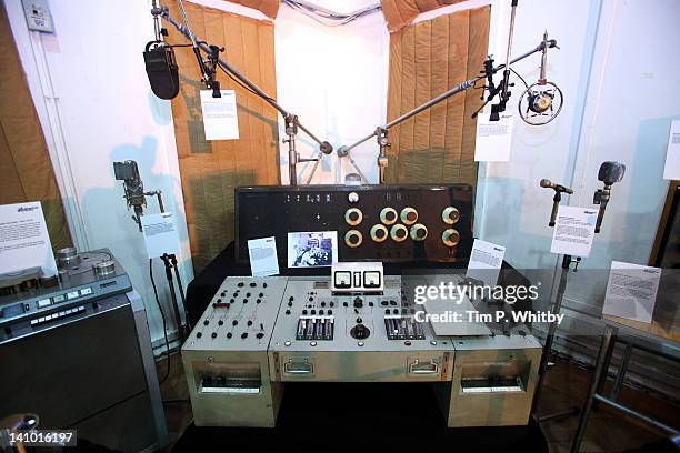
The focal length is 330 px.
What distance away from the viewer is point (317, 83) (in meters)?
2.26

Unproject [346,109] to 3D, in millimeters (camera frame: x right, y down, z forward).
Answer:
(43, -827, 2354)

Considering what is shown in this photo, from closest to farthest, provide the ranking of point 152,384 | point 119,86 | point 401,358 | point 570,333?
point 401,358
point 152,384
point 119,86
point 570,333

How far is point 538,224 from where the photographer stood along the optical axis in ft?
6.08

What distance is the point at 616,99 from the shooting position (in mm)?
1507

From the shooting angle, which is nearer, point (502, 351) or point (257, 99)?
point (502, 351)

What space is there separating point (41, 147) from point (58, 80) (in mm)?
290

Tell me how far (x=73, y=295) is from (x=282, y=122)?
1461 millimetres

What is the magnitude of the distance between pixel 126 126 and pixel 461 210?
1.62 meters

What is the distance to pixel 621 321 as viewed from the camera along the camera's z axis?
1.15 metres

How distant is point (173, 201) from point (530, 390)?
1761 millimetres

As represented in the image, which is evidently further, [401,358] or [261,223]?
[261,223]

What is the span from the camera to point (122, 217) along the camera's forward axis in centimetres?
164

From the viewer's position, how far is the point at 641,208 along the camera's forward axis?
1.53 metres

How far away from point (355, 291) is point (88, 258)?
3.35 ft

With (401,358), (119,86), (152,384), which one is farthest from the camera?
(119,86)

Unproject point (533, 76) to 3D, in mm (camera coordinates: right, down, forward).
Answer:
(995, -773, 1713)

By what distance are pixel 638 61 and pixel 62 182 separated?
2.55 meters

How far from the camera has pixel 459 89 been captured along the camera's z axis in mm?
1443

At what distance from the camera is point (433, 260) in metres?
1.54

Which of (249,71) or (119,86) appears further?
(249,71)

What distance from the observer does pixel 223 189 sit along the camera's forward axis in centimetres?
190

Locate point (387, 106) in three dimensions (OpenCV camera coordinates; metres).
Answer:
(0.31, -0.80, 2.21)
